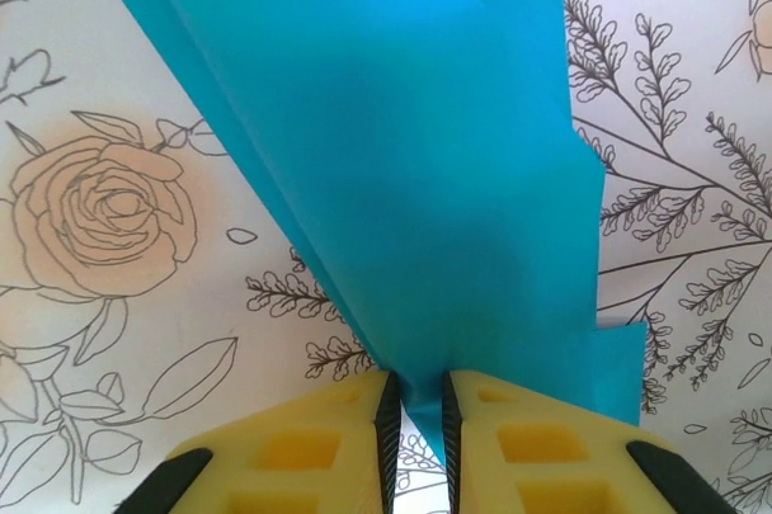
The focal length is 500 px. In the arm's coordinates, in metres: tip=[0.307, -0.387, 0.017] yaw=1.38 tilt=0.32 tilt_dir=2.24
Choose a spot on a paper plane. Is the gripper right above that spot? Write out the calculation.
Paper plane: pixel (419, 159)
Where the gripper would land: (420, 391)
Gap right in the image ~ -0.002 m
Gap up in the image ~ 0.046 m
Image right, in the arm's axes = (cos(yaw), sin(yaw)) = (cos(1.38), sin(1.38)) = (0.190, 0.982)
Image up, in the arm's axes = (-sin(yaw), cos(yaw)) = (-0.982, 0.190)
Move = gap right * image right + gap up * image up = -0.002 * (0.190, 0.982) + 0.046 * (-0.982, 0.190) = (-0.046, 0.007) m
New position = tip + move = (0.307, -0.387) + (-0.046, 0.007) = (0.261, -0.380) m
Distance to move = sqrt((-0.046)**2 + 0.007**2) = 0.047 m
Lined up (within 0.02 m)? 0.047 >= 0.02, so no
